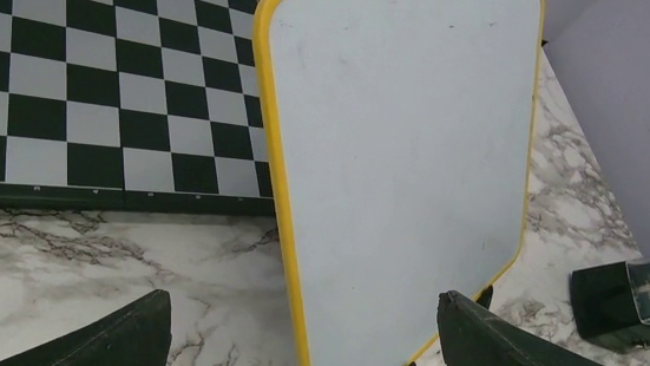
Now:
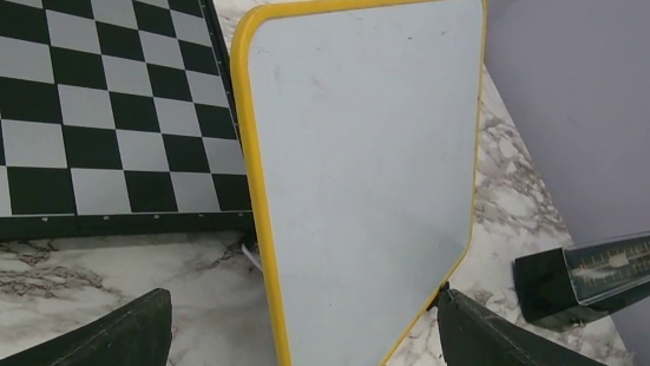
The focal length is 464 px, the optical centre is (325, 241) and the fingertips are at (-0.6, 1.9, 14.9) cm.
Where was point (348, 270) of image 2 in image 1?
[374, 258]
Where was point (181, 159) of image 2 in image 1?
[226, 146]
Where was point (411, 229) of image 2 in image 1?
[448, 226]
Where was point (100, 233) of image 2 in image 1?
[145, 208]
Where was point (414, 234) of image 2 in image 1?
[452, 231]
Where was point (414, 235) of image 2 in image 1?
[452, 232]
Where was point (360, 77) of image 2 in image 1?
[393, 61]
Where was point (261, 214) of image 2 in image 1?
[281, 196]
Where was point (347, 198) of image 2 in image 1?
[375, 184]
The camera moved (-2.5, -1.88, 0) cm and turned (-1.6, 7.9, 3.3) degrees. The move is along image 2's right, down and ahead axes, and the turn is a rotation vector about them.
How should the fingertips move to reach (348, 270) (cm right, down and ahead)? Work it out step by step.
Match in image 1: (374, 258)
Lens distortion: small
With the camera's turn undone = (374, 258) rotated by (1.6, -7.9, -3.3) degrees = (310, 244)
Parallax in x = 310 − 348 = -38 px
Pixels from centre = 310 − 325 = -15 px
Depth = (focal length × move right − pixels from centre × move ahead) ÷ parallax = (464 × (-2.5) − (-15) × 0) ÷ (-38) = (-1160 − 0) ÷ (-38) = -1160 ÷ (-38) = 30.5 cm
Right of the camera = (x − centre x) × depth ÷ focal length = (348 − 325) × 30.5 ÷ 464 = 1.5 cm
Down from the camera = (y − centre y) × depth ÷ focal length = (270 − 241) × 30.5 ÷ 464 = 1.9 cm
From the fingertips = (right, down, depth) − fingertips = (1.5, 1.9, 30.5) − (-0.6, 1.9, 14.9) = (2.1, 0.0, 15.6) cm
Between the fingers? no
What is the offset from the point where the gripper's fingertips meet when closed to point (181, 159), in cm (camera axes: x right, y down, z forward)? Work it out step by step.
Match in image 1: (226, 146)
Lens distortion: small
With the camera's turn undone = (226, 146) rotated by (1.6, -7.9, -3.3) degrees = (150, 136)
Parallax in x = 150 − 181 = -31 px
Pixels from centre = 150 − 325 = -175 px
Depth = (focal length × move right − pixels from centre × move ahead) ÷ parallax = (464 × (-2.5) − (-175) × 0) ÷ (-31) = (-1160 − 0) ÷ (-31) = -1160 ÷ (-31) = 37.4 cm
Right of the camera = (x − centre x) × depth ÷ focal length = (181 − 325) × 37.4 ÷ 464 = -11.6 cm
Down from the camera = (y − centre y) × depth ÷ focal length = (159 − 241) × 37.4 ÷ 464 = -6.6 cm
From the fingertips = (right, down, depth) − fingertips = (-11.6, -6.6, 37.4) − (-0.6, 1.9, 14.9) = (-11.0, -8.5, 22.5) cm
Between the fingers? no
